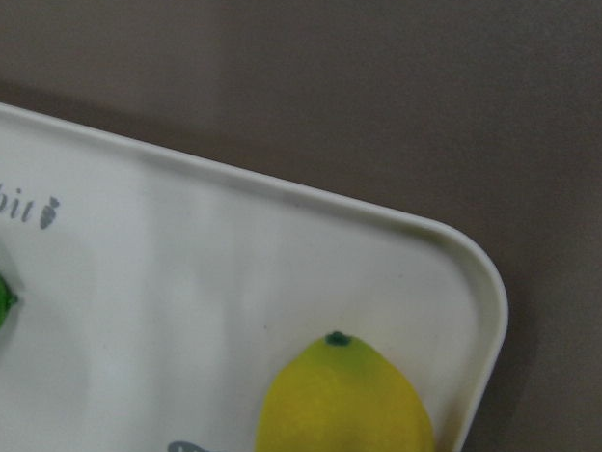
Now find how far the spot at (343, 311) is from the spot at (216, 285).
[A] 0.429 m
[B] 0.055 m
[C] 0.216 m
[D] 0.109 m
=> B
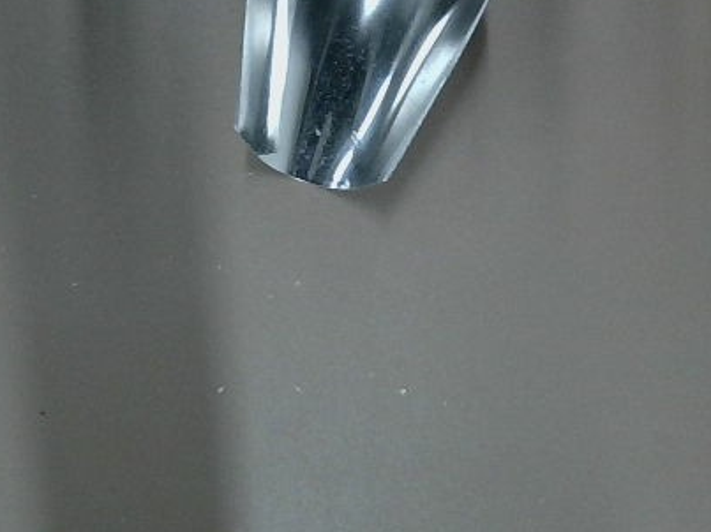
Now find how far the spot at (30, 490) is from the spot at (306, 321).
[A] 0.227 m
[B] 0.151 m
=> B
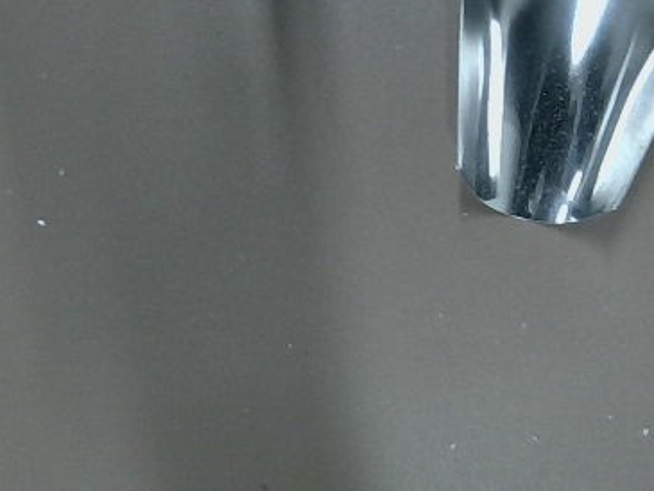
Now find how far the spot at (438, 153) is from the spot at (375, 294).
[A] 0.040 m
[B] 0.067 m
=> B
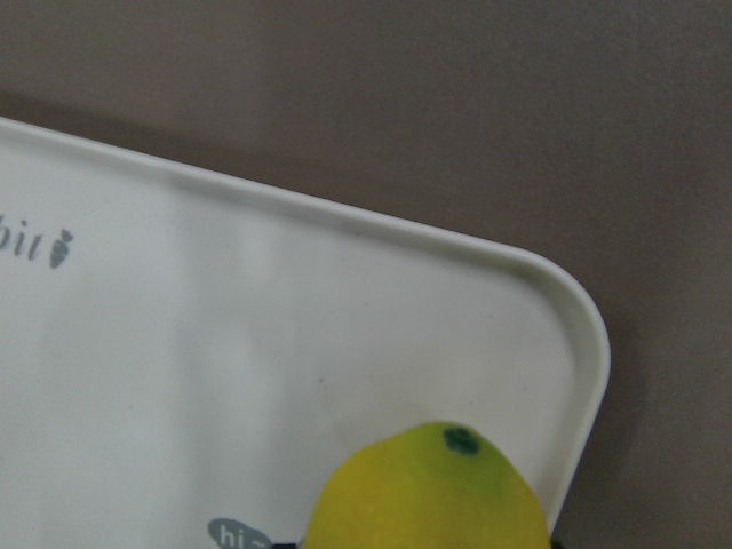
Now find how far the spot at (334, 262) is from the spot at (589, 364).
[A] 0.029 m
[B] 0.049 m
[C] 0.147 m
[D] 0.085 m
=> D
